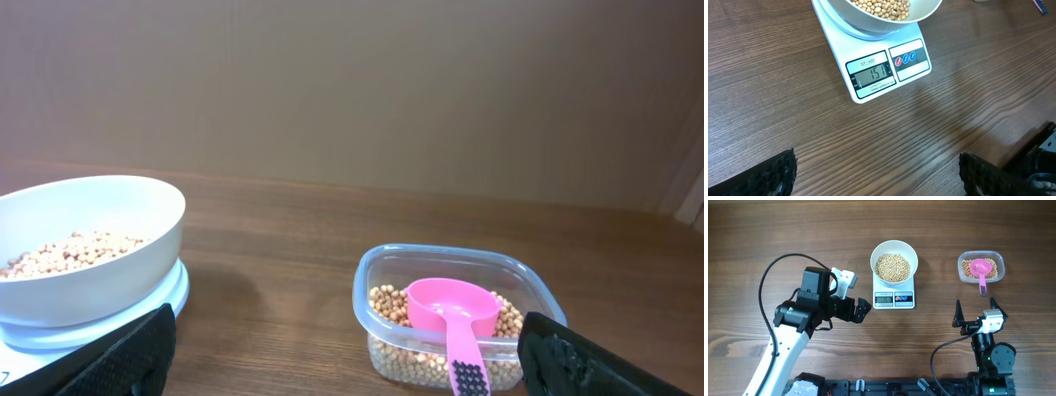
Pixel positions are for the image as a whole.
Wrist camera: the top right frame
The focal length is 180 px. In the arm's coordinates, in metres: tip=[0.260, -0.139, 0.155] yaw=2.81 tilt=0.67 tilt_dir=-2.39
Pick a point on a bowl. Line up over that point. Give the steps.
Bowl: pixel (871, 19)
Where the gripper would land: (840, 135)
Error right in the image ≈ 0.015 m
Error up in the image ≈ 0.126 m
Image right, in the arm's axes = (cos(yaw), sin(yaw)) = (cos(2.81), sin(2.81)) = (-0.946, 0.326)
Image up, in the arm's axes = (-sin(yaw), cos(yaw)) = (-0.326, -0.946)
Move = error right · image right + error up · image up = 0.015 · (-0.946, 0.326) + 0.126 · (-0.326, -0.946) = (-0.055, -0.114) m
New position = tip + move = (0.260, -0.139) + (-0.055, -0.114) = (0.205, -0.253) m
Distance to move = √((-0.055)² + (-0.114)²) = 0.127 m
Lined up to begin with (within 0.02 m)? 0.127 ≥ 0.02, so no
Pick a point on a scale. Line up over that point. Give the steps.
Scale: pixel (887, 67)
Where the gripper would land: (840, 135)
Error right in the image ≈ 0.065 m
Error up in the image ≈ 0.103 m
Image right, in the arm's axes = (cos(yaw), sin(yaw)) = (cos(2.81), sin(2.81)) = (-0.946, 0.326)
Image up, in the arm's axes = (-sin(yaw), cos(yaw)) = (-0.326, -0.946)
Move = error right · image right + error up · image up = 0.065 · (-0.946, 0.326) + 0.103 · (-0.326, -0.946) = (-0.095, -0.076) m
New position = tip + move = (0.260, -0.139) + (-0.095, -0.076) = (0.165, -0.215) m
Distance to move = √((-0.095)² + (-0.076)²) = 0.122 m
Lined up to begin with (within 0.02 m)? 0.122 ≥ 0.02, so no
